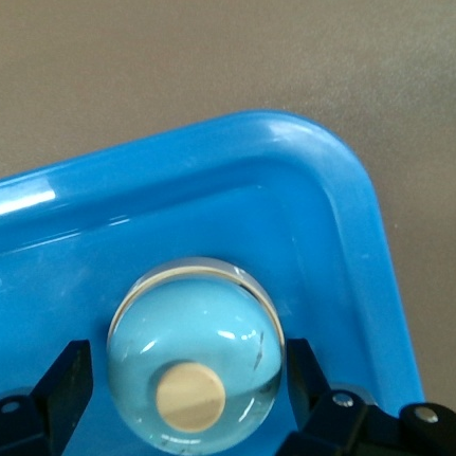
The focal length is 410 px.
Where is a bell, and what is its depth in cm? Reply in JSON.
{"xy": [190, 366], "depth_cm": 11.8}
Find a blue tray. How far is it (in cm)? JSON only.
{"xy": [190, 144], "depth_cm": 12.1}
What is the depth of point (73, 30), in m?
0.15
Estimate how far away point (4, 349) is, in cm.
16.0
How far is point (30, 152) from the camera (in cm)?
15.5
